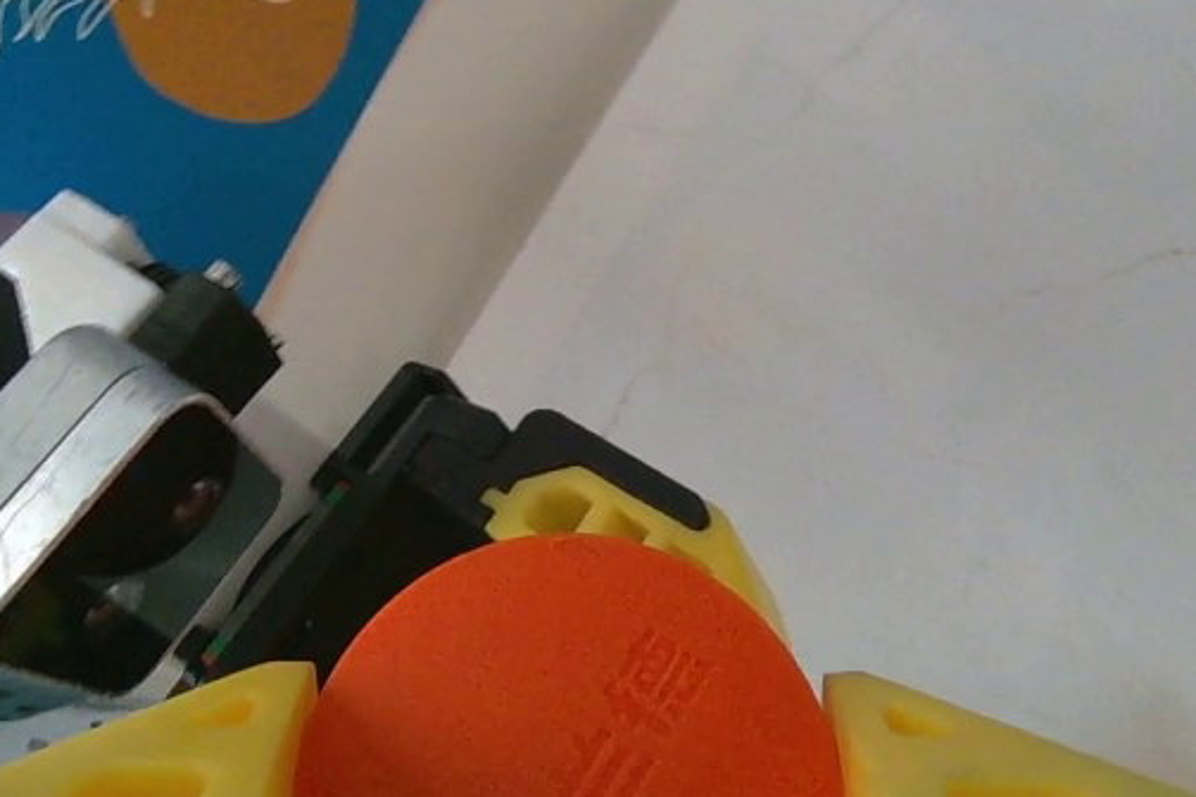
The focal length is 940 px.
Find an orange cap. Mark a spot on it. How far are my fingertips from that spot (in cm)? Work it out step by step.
Where the fingertips would meet: pixel (574, 719), depth ≈ 9.4 cm
Orange cap: pixel (569, 752), depth ≈ 7.5 cm
Ahead = object depth − fingertip depth = 7.5 − 9.4 = -1.9 cm
Right of the fingertips ≈ -0.1 cm
Down from the fingertips ≈ -0.4 cm
Straight-line distance = √(ahead² + right² + down²) = √((-1.9)² + (-0.1)² + (-0.4)²) = 1.9 cm
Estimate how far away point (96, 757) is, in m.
0.071
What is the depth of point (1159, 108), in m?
0.345
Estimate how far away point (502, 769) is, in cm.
7.5
